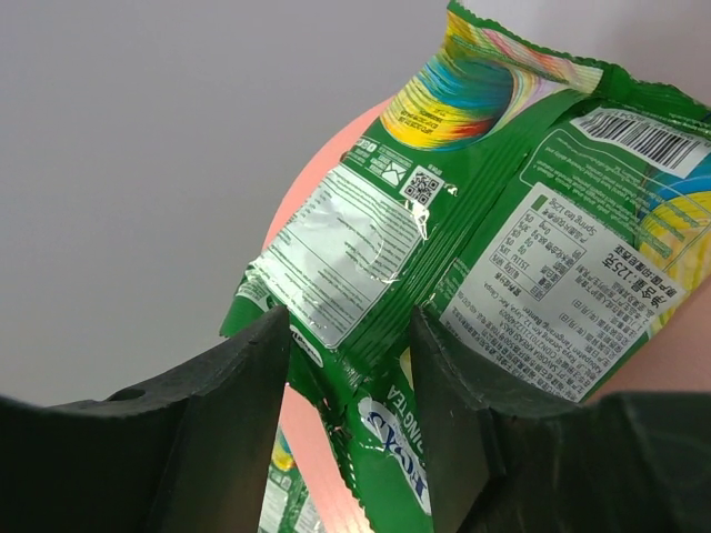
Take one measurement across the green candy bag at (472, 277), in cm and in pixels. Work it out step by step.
Real size ≈ 15.9 cm
Endpoints: (337, 455), (628, 74)
Size in the image = √((628 − 337)² + (455 − 74)²) = 479 px
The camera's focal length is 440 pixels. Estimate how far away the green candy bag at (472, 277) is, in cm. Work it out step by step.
Distance from the camera = focal length × real size / size in the image = 440 × 15.9 / 479 = 14.6 cm
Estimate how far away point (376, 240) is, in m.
0.15
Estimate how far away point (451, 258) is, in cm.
13.9
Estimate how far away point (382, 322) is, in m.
0.14
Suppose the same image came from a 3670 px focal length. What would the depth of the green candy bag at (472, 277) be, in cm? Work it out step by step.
Distance from the camera = focal length × real size / size in the image = 3670 × 15.9 / 479 = 121.8 cm
